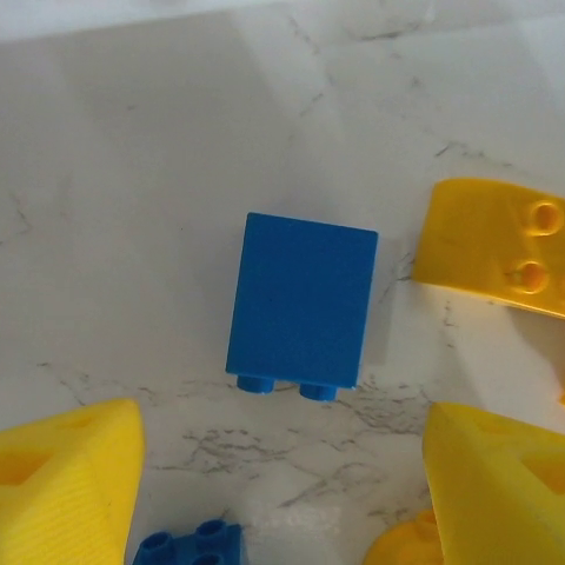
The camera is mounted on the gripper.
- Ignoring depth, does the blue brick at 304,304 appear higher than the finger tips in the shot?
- yes
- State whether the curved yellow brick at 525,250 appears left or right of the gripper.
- right
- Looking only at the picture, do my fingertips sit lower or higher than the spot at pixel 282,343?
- lower
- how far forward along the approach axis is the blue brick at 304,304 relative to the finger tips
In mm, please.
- approx. 24 millimetres
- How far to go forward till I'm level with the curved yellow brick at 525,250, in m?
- approx. 0.045 metres
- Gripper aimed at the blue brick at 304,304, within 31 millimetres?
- yes
